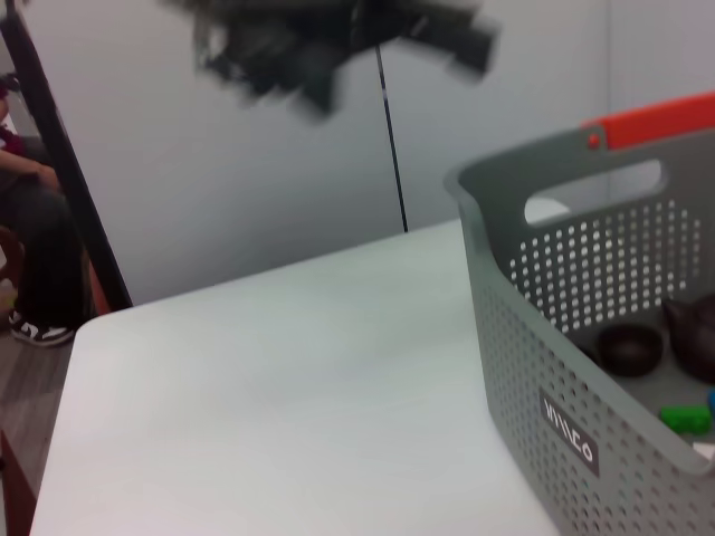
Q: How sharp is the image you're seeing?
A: The image is a bit soft, and the dark shape at the top is very blurry.
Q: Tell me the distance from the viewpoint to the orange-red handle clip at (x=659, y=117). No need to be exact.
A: 49 cm
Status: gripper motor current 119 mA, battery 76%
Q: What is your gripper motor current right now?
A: It's 119 mA.
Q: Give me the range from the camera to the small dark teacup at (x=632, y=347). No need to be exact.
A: 54 cm
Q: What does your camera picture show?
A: It shows a white table with a grey perforated plastic basket on the right, holding some dark pottery-like items and a small green object.
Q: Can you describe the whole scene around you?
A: A mostly empty white table stands in front of pale panels, with a grey basket containing dark round items and a green object on its right side. A blurry dark shape, probably part of my gripper, hangs across the top of the view. At the far left, part of a seated person in dark trousers and sneakers is visible.
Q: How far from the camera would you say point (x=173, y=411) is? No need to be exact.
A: 60 cm
